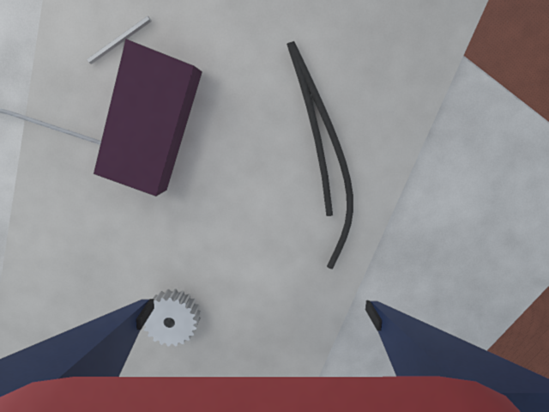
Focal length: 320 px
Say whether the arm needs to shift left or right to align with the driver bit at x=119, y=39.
left
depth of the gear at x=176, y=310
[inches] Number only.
10.3
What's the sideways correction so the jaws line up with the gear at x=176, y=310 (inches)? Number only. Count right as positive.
-2.8
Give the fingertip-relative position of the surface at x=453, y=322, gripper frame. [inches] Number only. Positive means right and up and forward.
(+6.6, -3.2, +4.2)
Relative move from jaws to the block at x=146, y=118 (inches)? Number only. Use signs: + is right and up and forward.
(-3.1, +3.6, +3.3)
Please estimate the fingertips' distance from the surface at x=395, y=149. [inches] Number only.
6.3
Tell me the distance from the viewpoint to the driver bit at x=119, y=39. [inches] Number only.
8.8
